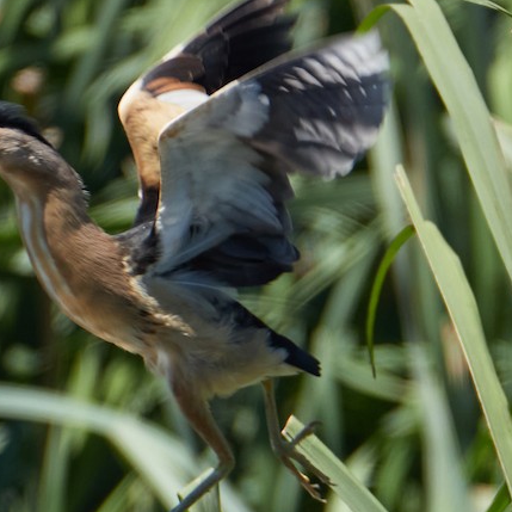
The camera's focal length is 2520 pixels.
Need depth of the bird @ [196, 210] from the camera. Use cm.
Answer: roughly 142 cm
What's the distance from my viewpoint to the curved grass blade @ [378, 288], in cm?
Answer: roughly 126 cm
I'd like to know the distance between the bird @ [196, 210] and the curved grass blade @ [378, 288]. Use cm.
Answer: roughly 19 cm
